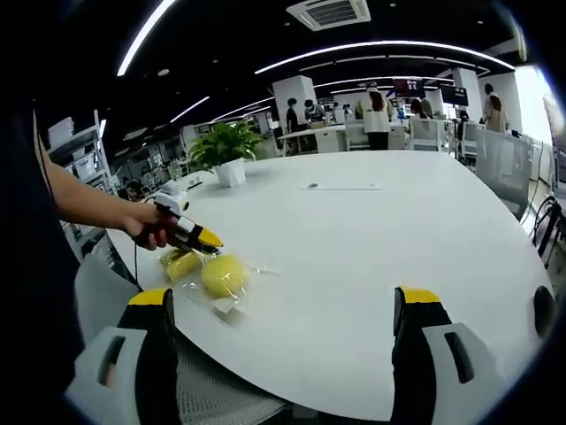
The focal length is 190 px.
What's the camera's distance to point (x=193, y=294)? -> 0.30 m.
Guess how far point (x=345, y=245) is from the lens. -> 0.35 m.
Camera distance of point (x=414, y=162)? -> 0.69 m.
